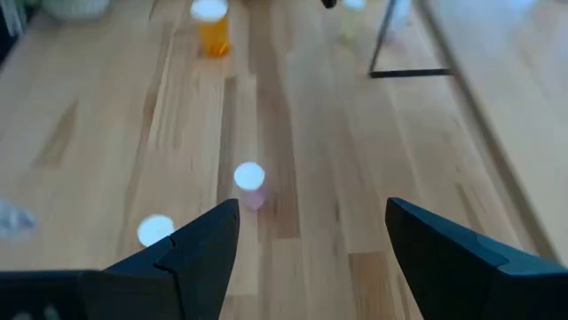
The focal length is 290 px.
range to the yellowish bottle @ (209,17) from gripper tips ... 13.6 inches.
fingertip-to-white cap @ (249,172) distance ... 6.1 inches.
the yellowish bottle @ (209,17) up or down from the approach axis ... Up.
